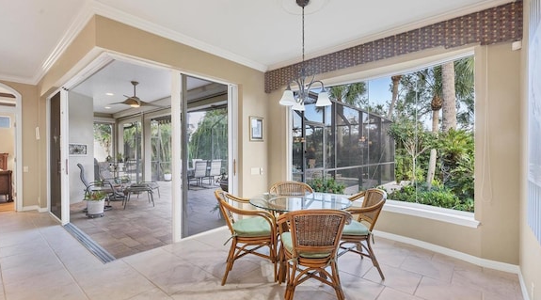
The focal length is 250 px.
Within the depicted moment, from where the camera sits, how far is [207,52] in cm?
367

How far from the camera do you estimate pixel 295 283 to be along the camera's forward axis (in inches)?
74.6

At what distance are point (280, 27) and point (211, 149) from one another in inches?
82.6

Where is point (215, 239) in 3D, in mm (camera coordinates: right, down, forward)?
(-768, 1260, 3527)

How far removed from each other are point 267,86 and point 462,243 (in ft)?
11.8

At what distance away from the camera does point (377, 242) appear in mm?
3329

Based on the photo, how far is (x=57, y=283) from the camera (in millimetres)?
2391

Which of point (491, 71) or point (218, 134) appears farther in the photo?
point (218, 134)

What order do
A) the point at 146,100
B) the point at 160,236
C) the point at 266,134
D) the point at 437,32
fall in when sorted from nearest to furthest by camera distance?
the point at 437,32
the point at 160,236
the point at 266,134
the point at 146,100

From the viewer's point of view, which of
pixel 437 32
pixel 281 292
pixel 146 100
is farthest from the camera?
pixel 146 100

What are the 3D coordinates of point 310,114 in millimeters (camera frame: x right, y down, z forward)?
(725, -638, 4464)

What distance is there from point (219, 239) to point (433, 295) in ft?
8.32

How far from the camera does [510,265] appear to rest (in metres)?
2.48

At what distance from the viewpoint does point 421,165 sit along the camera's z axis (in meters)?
3.37

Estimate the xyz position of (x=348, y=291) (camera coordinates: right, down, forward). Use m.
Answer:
(0.70, 1.26, 2.21)

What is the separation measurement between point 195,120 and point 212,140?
0.46 m

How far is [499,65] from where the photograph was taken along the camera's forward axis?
2526 millimetres

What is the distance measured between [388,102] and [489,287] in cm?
241

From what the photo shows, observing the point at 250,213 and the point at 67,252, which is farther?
the point at 67,252

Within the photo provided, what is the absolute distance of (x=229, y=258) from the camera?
2.46 metres

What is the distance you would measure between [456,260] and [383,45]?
2703mm

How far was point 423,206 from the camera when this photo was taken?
3249 mm

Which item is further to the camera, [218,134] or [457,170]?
[218,134]
